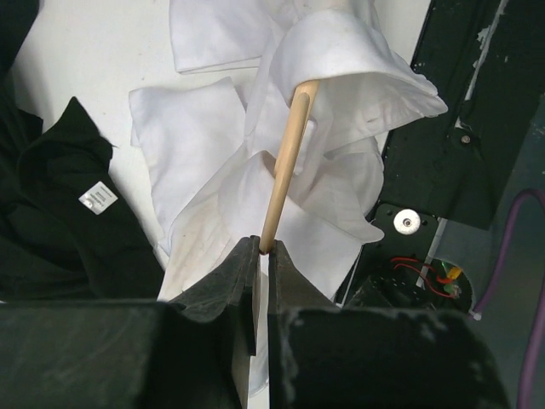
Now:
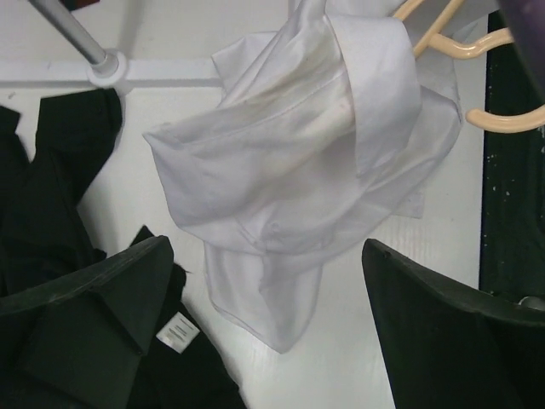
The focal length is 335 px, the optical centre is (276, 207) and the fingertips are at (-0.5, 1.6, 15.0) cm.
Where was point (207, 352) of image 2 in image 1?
[123, 216]
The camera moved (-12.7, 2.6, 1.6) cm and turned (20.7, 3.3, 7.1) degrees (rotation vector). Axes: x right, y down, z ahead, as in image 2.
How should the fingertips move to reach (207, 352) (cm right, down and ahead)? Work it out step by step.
Same point in image 1: (123, 216)
Lens distortion: small
Without the rotation = (123, 216) rotated by (-20.7, -3.3, -7.1) degrees = (94, 370)
Shift in x = 94 - 207 = -113 px
Pixels from centre = 94 - 276 = -182 px
Depth = (focal length × move right - pixels from centre × move ahead) / shift = (335 × (-12.7) - (-182) × 1.6) / (-113) = (-4254.5 - (-291.2)) / (-113) = -3963.3 / (-113) = 35.1 cm
Right of the camera = (x - centre x) × depth / focal length = (207 - 276) × 35.1 / 335 = -7.2 cm
Down from the camera = (y - centre y) × depth / focal length = (352 - 207) × 35.1 / 335 = 15.2 cm
Offset = (right, down, depth) - fingertips = (-7.2, 15.2, 35.1) - (-0.5, 1.6, 15.0) = (-6.7, 13.6, 20.1) cm
If I closed now, would that point be between the fingertips? no
